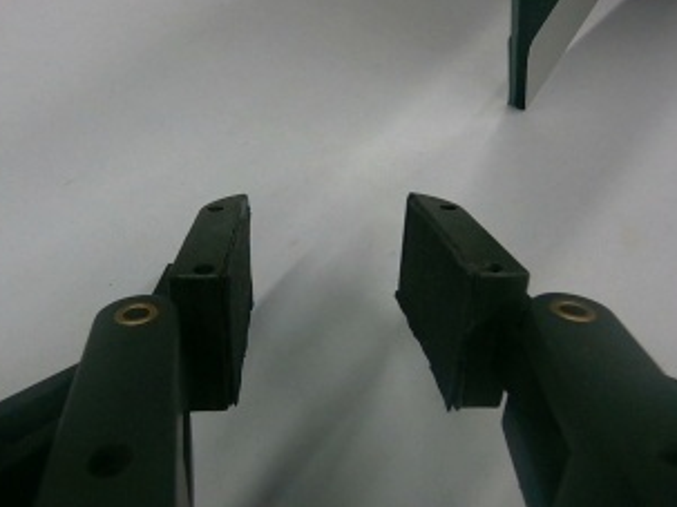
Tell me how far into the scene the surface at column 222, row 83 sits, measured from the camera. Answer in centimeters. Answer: 15.2 cm
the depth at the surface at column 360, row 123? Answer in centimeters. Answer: 14.9 cm
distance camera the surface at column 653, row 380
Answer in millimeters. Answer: 62 mm
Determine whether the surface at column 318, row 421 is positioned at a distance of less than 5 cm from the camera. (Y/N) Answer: N
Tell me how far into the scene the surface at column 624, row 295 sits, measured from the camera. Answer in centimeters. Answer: 12.9 cm
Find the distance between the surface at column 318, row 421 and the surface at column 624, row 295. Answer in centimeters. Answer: 8.5 cm
